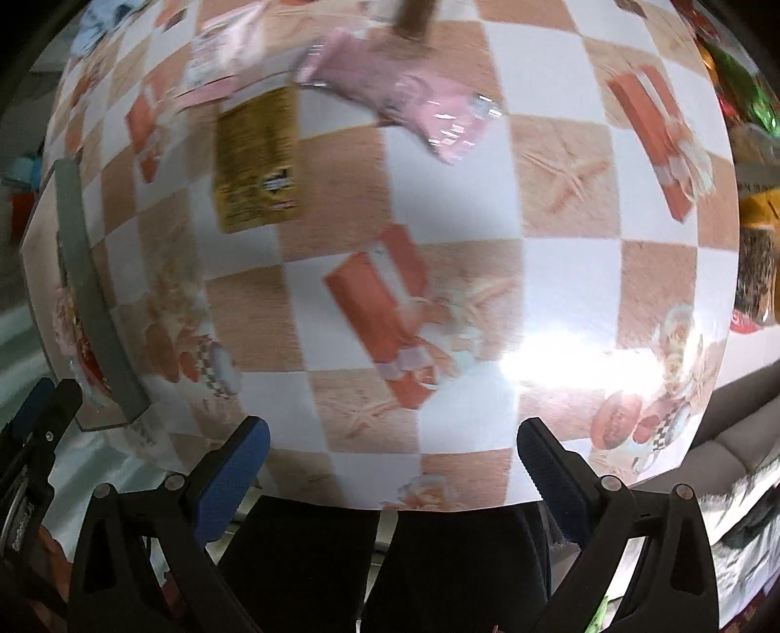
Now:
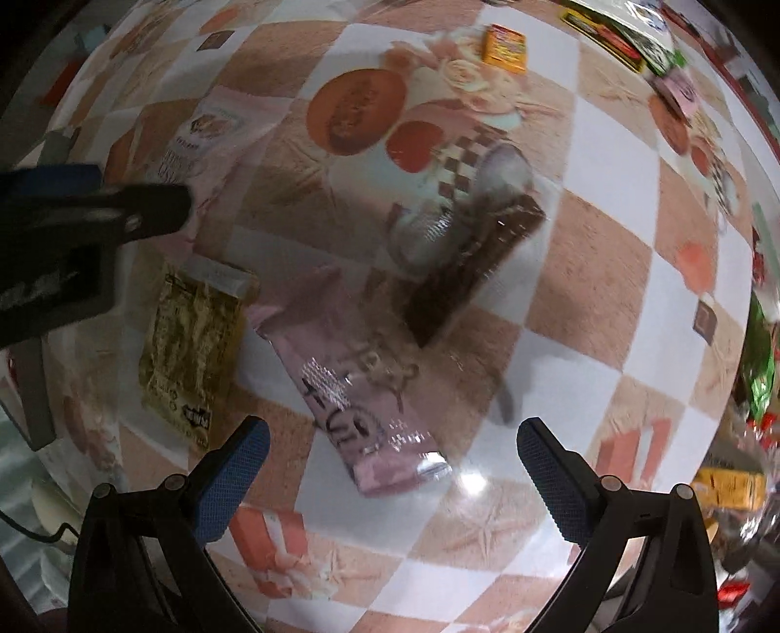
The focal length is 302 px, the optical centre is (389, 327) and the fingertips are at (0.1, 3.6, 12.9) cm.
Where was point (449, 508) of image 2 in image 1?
[523, 154]
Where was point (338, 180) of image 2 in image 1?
[320, 9]
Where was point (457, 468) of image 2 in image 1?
[502, 104]
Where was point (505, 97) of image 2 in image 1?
out of view
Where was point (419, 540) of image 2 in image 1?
[522, 205]
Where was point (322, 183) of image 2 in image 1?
[311, 15]
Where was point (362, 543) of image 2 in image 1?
[472, 229]
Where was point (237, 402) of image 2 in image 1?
[308, 151]
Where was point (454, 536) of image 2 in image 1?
[548, 189]
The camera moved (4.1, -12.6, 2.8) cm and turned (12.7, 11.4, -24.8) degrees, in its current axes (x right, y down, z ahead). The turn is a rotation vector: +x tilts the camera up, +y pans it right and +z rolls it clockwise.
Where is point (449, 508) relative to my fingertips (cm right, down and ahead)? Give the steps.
Same point in image 1: (523, 154)
Lens distortion: too large to triangulate
Estimated depth ≈ 13.7 cm
Right of the camera ≈ 3.2 cm
Down from the camera ≈ 9.7 cm
From the fingertips = (right, down, depth) - fingertips = (3.2, 9.7, 13.7) - (0.1, 3.6, 12.9) = (3.1, 6.1, 0.8) cm
Between the fingers? no
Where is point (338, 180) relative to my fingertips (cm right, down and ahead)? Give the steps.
Same point in image 1: (320, 9)
Lens distortion: too large to triangulate
Estimated depth ≈ 13.0 cm
Right of the camera ≈ -2.4 cm
Down from the camera ≈ -7.0 cm
From the fingertips = (right, down, depth) - fingertips = (-2.4, -7.0, 13.0) - (0.1, 3.6, 12.9) = (-2.5, -10.6, 0.1) cm
Between the fingers? no
